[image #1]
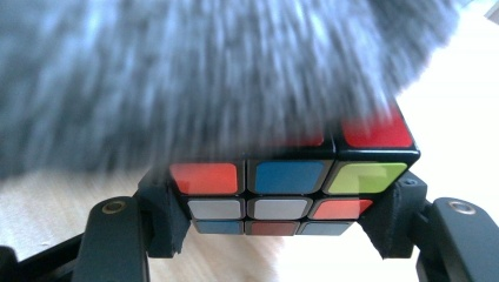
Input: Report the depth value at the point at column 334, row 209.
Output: 8.2 cm.
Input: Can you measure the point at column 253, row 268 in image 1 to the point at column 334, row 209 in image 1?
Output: 6.9 cm.
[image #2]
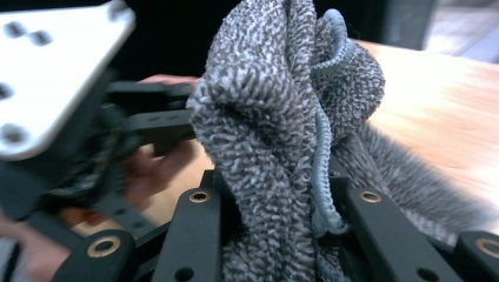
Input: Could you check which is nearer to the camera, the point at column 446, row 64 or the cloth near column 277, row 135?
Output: The cloth near column 277, row 135.
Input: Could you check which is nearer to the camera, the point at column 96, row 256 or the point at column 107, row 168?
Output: The point at column 96, row 256.
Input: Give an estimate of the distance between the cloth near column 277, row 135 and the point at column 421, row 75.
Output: 41.4 cm.
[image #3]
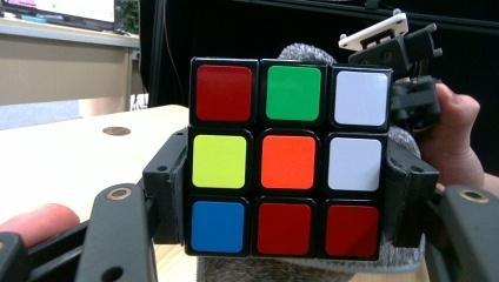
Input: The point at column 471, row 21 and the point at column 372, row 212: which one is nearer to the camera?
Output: The point at column 372, row 212.
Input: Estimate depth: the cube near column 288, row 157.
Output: 8.0 cm.
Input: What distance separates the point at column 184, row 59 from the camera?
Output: 155.5 cm.
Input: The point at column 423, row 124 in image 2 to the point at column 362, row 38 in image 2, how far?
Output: 123.0 cm.
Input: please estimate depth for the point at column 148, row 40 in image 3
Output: 154.9 cm.
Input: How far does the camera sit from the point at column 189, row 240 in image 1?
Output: 13.0 cm.
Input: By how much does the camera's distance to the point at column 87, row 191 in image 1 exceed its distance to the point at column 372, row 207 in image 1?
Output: 5.5 cm.
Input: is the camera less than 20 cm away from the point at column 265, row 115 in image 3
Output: Yes.
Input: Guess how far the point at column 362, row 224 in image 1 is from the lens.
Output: 8.7 cm.
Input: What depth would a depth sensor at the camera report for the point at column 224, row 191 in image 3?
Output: 8.1 cm.
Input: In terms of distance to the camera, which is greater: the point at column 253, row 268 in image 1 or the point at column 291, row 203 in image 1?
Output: The point at column 253, row 268 in image 1.
